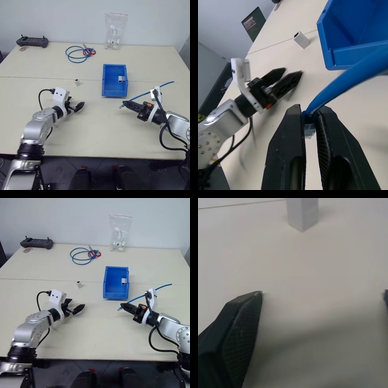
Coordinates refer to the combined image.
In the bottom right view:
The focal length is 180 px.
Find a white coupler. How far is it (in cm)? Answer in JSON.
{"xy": [302, 202], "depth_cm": 12.0}
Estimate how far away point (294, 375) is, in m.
0.078
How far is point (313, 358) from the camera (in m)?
0.082
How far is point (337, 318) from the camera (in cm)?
9.5
